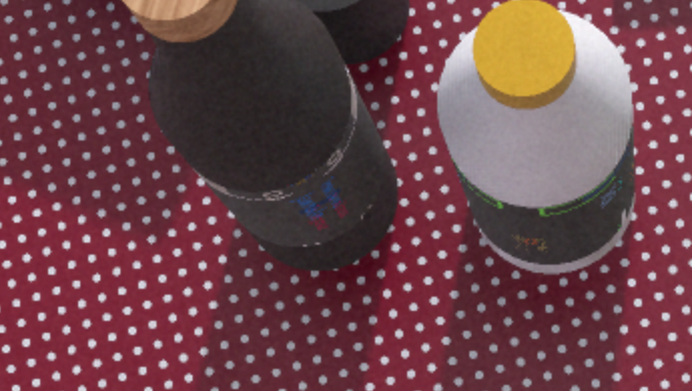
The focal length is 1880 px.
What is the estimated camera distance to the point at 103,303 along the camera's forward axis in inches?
28.37

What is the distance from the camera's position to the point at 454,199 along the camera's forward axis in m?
0.71

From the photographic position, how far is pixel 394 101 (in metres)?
0.72

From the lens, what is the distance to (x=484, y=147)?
0.58m

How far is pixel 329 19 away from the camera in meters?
0.68

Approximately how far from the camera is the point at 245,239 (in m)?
0.72

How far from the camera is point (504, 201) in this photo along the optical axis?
0.60 m
